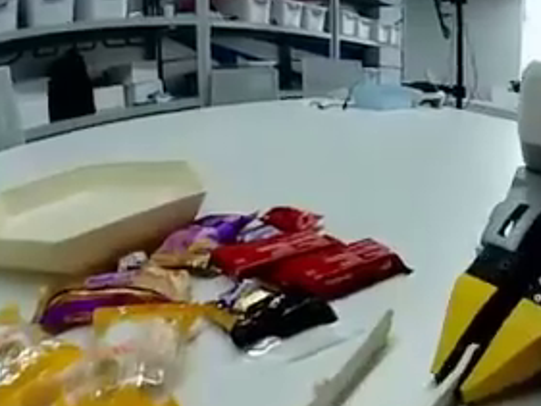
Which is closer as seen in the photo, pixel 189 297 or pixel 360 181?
pixel 189 297

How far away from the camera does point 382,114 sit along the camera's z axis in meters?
1.180

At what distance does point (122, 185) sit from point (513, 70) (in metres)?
5.629

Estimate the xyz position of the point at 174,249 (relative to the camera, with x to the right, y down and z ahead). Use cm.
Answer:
(-6.0, 2.8, 24.7)

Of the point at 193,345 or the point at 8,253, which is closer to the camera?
the point at 193,345

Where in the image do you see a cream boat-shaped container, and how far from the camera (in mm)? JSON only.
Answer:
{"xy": [79, 214], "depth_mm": 343}

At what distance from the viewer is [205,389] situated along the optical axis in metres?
0.149

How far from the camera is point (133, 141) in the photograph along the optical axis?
781 millimetres

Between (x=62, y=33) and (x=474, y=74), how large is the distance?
478.3 cm

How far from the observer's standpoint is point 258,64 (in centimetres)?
362.0

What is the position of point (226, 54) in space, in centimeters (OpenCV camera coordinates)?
(-37.3, -130.9, 337.8)

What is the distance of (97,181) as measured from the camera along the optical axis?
399mm

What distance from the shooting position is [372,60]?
4.438m

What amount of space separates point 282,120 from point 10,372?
90.6cm

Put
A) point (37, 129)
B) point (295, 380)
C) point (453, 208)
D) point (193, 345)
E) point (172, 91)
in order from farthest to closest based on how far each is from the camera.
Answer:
point (172, 91) → point (37, 129) → point (453, 208) → point (193, 345) → point (295, 380)

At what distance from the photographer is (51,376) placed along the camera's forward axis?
0.448ft

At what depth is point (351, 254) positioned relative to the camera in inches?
9.15

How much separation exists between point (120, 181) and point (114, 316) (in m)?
0.252
